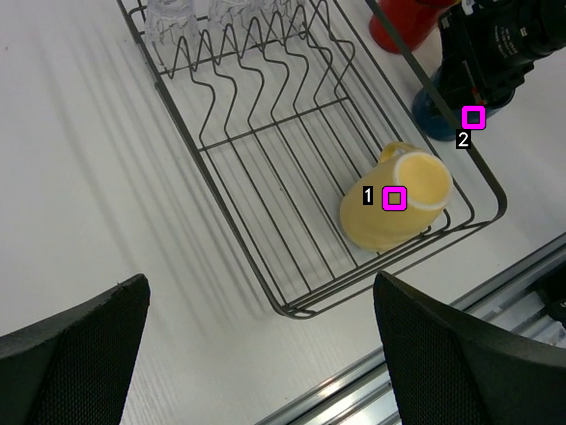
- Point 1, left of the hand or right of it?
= right
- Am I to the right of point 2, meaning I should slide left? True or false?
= False.
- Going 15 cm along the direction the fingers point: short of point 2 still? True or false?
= True.
